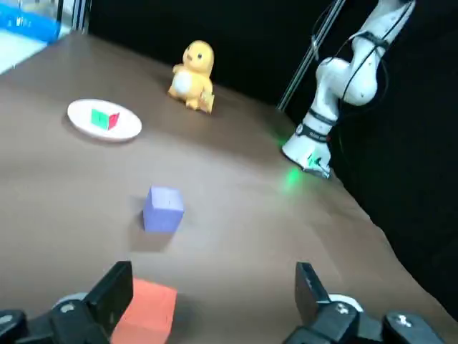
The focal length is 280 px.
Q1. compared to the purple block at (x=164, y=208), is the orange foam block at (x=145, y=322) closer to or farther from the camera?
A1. closer

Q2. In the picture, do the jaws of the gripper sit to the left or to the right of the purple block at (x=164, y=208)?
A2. right

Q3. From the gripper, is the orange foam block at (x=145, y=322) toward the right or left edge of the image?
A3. left

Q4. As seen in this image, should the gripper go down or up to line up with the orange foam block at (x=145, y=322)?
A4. down

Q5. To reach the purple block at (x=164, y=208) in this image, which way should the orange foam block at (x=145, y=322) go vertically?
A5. up

